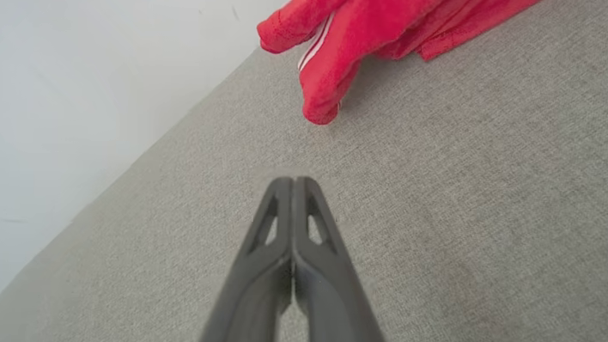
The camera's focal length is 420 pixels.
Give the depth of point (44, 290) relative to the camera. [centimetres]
45.6 centimetres.
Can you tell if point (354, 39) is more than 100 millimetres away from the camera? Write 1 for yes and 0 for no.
1
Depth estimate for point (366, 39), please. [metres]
0.217 metres.
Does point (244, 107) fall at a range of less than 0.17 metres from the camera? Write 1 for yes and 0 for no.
0
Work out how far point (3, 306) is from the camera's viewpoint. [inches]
22.7 inches.
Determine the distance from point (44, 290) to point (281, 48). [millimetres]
388 millimetres.
